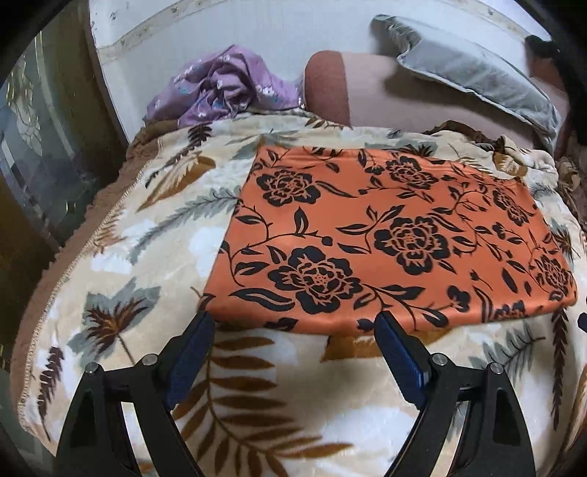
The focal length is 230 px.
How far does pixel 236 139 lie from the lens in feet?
1.384

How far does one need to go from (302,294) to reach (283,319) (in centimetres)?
2.6

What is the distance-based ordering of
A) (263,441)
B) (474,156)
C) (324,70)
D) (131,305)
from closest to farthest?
(263,441)
(131,305)
(474,156)
(324,70)

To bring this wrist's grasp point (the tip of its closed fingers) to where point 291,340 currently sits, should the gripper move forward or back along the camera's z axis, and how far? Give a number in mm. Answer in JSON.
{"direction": "forward", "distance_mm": 44}

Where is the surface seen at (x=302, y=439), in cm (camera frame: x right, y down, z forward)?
(0.7, 13.3, 11.9)

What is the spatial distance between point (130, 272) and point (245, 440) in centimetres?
23.9

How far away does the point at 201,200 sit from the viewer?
0.998 ft

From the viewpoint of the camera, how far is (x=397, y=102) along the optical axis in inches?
15.55

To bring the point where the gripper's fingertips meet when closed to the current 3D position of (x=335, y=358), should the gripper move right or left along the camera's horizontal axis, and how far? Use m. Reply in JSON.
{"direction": "right", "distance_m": 0.035}

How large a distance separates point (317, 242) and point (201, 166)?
0.881ft

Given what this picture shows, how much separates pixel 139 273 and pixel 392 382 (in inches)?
11.50

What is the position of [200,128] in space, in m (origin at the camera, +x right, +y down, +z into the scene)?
(-0.220, -0.297, 0.449)

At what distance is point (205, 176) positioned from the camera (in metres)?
0.337

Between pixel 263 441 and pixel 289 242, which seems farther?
pixel 289 242

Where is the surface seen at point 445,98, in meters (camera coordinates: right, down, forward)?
(0.371, -0.373, 0.351)

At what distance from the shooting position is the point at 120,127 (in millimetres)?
675

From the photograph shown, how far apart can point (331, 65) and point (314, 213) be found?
468 millimetres

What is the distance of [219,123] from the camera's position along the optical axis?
0.444 m

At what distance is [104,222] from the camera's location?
0.333m

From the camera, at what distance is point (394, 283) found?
170 millimetres

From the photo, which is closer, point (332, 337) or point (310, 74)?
point (332, 337)

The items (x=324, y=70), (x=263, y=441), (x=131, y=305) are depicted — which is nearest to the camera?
(x=263, y=441)

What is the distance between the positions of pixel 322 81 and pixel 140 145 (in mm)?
514

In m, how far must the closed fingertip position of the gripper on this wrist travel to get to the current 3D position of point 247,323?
0.056

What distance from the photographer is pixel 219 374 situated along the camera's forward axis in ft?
0.512

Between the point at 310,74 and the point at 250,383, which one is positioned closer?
the point at 250,383

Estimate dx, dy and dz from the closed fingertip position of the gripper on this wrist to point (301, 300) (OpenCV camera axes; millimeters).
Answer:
(7, 1, 38)
